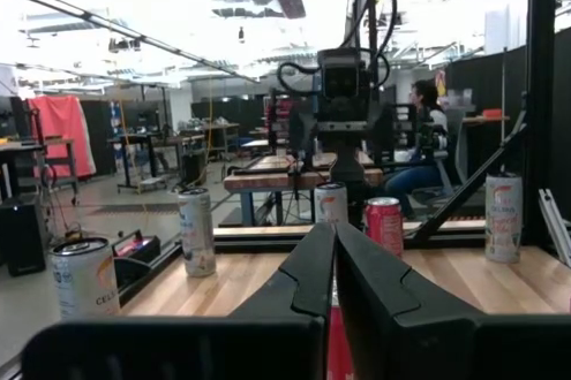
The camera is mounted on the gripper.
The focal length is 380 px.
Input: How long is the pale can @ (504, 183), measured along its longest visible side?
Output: 15.7 centimetres.
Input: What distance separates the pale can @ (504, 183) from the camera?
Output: 63.2 centimetres.
